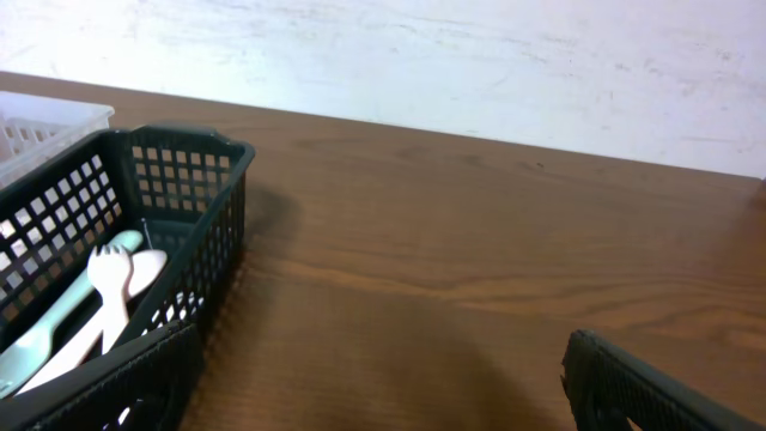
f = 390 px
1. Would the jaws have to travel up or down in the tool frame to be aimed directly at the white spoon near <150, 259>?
Down.
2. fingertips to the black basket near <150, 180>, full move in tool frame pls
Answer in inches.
7.8 inches to the left, 1.6 inches down, 9.4 inches forward.
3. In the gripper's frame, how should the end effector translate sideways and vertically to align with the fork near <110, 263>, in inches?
7.7 inches to the left, 3.1 inches down.
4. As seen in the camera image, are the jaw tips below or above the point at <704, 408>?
Above.
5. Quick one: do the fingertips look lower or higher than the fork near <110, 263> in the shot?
Lower.
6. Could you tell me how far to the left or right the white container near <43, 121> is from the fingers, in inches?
11.4 inches to the left.
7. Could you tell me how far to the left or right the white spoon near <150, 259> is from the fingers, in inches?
7.1 inches to the left.
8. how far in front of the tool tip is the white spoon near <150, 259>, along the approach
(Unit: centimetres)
Roughly 18.6 centimetres.
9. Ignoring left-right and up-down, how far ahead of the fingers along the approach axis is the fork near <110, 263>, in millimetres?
Roughly 166 millimetres.
